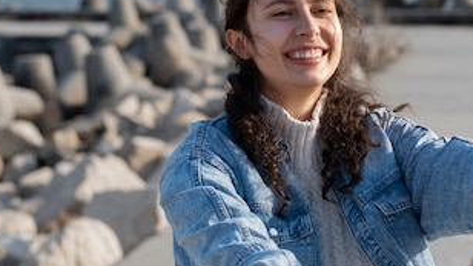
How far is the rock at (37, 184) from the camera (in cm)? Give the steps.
Opposite edges: (17, 188), (53, 173)
Actual size ≈ 31.8 cm
Size in pixels = √((53 - 17)² + (188 - 173)²) = 39 px
Focal length ≈ 1380 px
Distance = focal length × actual size / size in pixels = 1380 × 31.8 / 39 = 1125.2 cm
